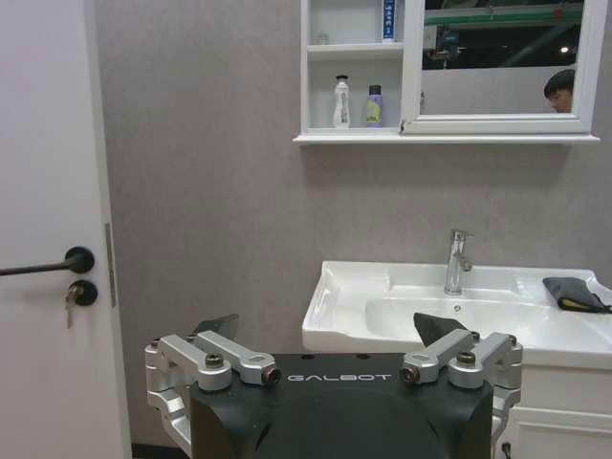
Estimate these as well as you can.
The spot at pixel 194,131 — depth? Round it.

From where the picture was taken, the spot at pixel 194,131 is about 1.21 metres away.

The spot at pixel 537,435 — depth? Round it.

From where the picture was taken, the spot at pixel 537,435 is about 0.75 metres away.

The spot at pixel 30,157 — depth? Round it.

From where the picture was taken, the spot at pixel 30,157 is about 0.66 metres away.

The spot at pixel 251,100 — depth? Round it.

From where the picture was taken, the spot at pixel 251,100 is about 1.17 metres away.

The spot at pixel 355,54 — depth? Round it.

From where the picture was taken, the spot at pixel 355,54 is about 1.05 metres away.

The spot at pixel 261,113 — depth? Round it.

From where the picture was taken, the spot at pixel 261,113 is about 1.17 metres away.

